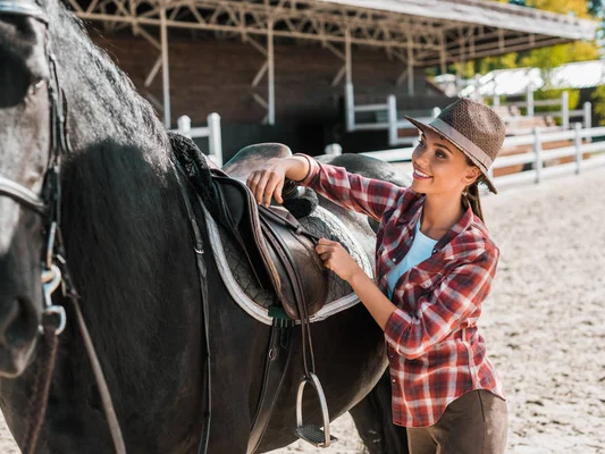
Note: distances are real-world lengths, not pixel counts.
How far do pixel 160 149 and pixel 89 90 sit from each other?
300mm

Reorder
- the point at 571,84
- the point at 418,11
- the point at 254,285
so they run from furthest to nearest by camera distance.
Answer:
the point at 571,84 > the point at 418,11 > the point at 254,285

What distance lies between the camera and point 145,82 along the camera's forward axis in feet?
48.0

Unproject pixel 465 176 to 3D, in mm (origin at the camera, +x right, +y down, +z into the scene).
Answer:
(455, -140, 2049)

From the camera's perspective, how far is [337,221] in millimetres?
2575

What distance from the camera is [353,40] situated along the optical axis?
1893 cm

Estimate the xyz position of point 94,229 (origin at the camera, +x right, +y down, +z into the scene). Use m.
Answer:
(-0.41, 0.01, 1.45)

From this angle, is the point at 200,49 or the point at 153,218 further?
the point at 200,49

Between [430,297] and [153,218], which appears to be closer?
[153,218]

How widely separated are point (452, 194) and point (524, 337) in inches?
144

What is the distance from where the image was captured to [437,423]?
207 cm

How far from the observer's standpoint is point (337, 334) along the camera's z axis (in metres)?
2.22

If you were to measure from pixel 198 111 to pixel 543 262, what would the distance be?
9.89 m

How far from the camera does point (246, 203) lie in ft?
6.04

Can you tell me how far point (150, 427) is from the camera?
158 cm

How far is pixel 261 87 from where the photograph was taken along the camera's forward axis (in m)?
17.4

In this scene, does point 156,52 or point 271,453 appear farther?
point 156,52

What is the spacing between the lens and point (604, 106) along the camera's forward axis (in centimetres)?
3255

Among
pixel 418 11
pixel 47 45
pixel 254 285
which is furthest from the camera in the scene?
pixel 418 11

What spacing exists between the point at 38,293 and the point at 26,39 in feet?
1.34

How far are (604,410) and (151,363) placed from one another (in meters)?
3.19

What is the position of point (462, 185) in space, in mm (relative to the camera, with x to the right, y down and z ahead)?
(448, -116, 2060)

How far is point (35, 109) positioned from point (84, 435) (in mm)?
693
